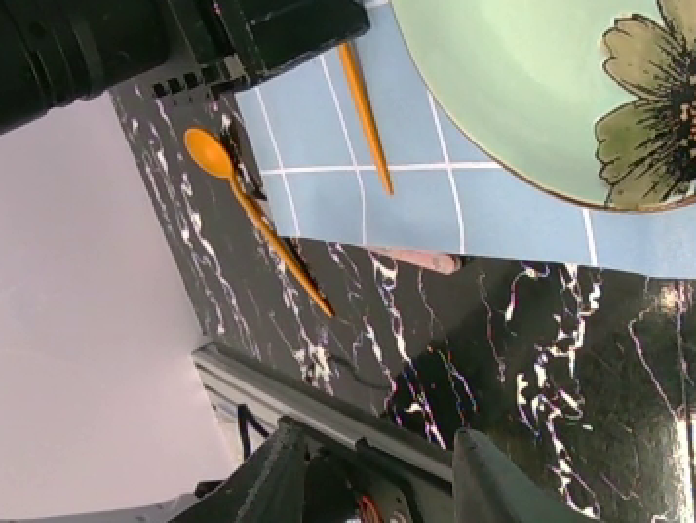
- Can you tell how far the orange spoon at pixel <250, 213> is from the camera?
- 58.8 centimetres
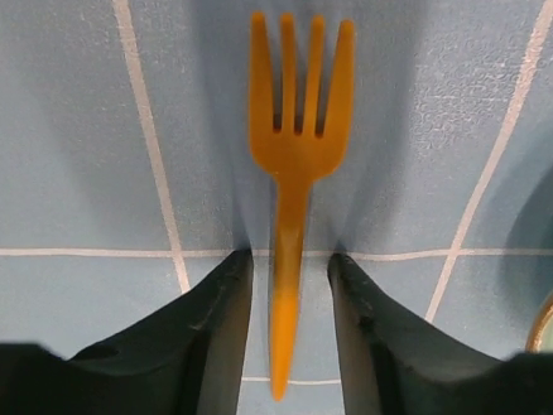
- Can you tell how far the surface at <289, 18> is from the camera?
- 9.5 centimetres
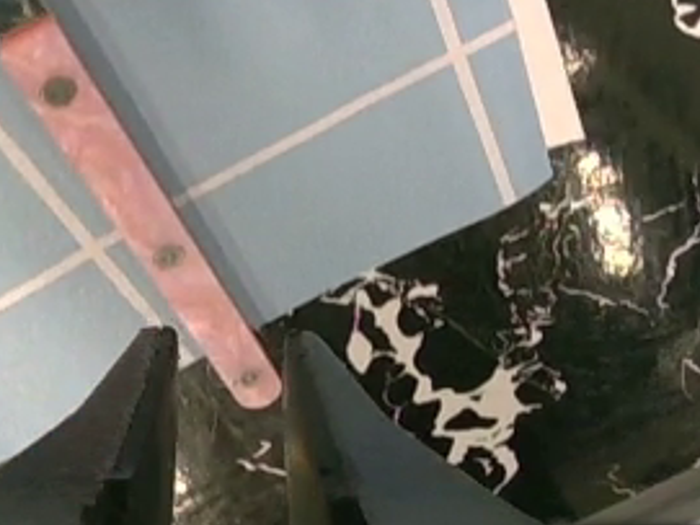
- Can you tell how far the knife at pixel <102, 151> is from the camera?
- 18.0 centimetres
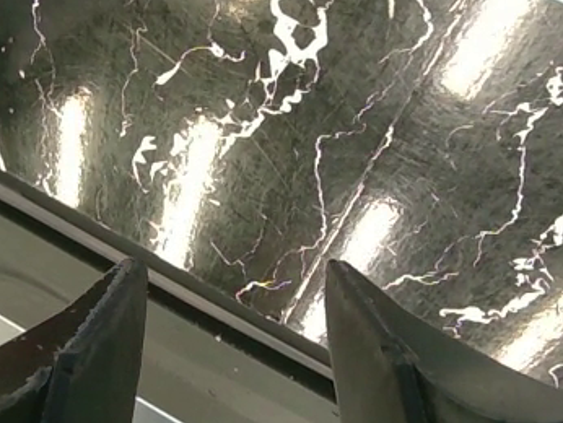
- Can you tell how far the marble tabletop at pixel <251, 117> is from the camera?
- 28.3 centimetres
